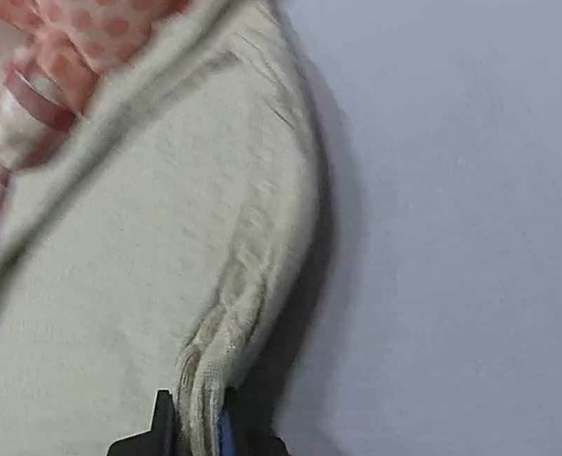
What distance is the surface at (179, 142) from the camera at? Say it as you would aloud.
Two hundred ninety-four millimetres.

Is the surface at (368, 385) or the surface at (93, 195) the nearer one?
The surface at (368, 385).

Guess how far the surface at (65, 249) is from the lens. Say it as you would aloud.
Three hundred sixty-one millimetres.

Report the depth value at the surface at (298, 19). Say it as you would aloud.
Two hundred eighty-six millimetres.

What's the z-distance of the surface at (392, 406) from the camera? Say it as you would aloud.
One hundred twenty-one millimetres.

